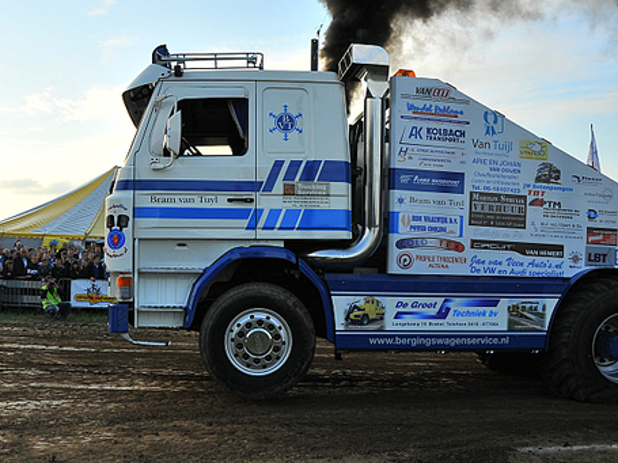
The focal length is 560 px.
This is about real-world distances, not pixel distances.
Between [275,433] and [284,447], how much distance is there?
0.36 meters

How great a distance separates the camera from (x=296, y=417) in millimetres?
5384

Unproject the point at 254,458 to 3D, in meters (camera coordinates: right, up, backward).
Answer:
(-0.41, -1.73, -4.26)

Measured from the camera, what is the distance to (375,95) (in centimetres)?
609

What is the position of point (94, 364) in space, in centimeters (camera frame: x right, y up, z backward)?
(-298, -184, -770)

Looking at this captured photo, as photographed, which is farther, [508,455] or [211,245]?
[211,245]

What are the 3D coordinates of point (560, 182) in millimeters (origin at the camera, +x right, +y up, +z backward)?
(2840, 555, -6353)

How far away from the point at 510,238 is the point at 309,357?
2.62 metres

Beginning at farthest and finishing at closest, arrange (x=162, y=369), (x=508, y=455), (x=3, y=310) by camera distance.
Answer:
(x=3, y=310) > (x=162, y=369) > (x=508, y=455)

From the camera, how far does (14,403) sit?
5.57m

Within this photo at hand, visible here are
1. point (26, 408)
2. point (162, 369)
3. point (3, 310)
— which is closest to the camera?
point (26, 408)

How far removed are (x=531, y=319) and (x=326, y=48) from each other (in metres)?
4.90

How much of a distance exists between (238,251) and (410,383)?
299cm

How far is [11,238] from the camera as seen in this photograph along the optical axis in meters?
20.5

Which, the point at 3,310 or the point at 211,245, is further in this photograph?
the point at 3,310

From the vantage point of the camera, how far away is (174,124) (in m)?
5.69

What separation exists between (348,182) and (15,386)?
174 inches

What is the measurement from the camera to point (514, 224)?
6.29 meters

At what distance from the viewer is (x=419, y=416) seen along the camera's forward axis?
557 centimetres

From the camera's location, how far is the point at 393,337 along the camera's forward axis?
5.98 m

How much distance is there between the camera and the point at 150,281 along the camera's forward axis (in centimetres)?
585

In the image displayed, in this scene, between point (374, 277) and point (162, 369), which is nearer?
point (374, 277)

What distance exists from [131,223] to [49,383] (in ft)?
7.62
